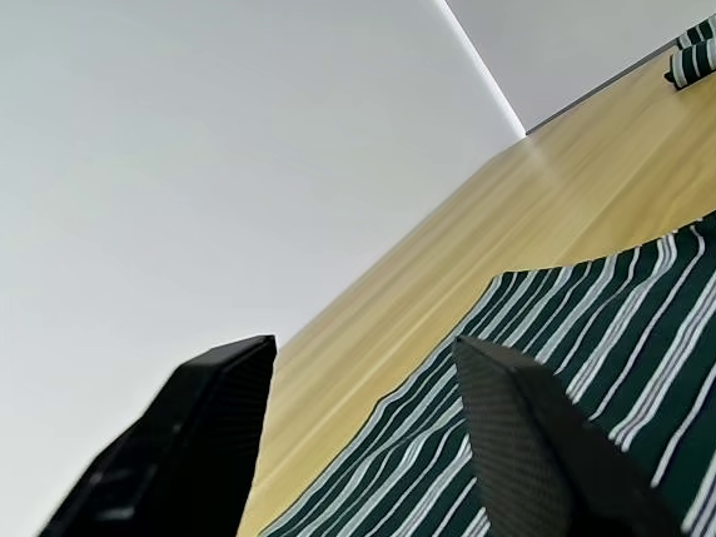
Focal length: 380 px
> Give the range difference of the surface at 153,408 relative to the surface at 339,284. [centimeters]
about -66.6 cm
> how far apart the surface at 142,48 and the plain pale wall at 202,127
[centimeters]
about 15.0 cm
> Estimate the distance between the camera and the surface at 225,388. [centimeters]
about 6.9 cm
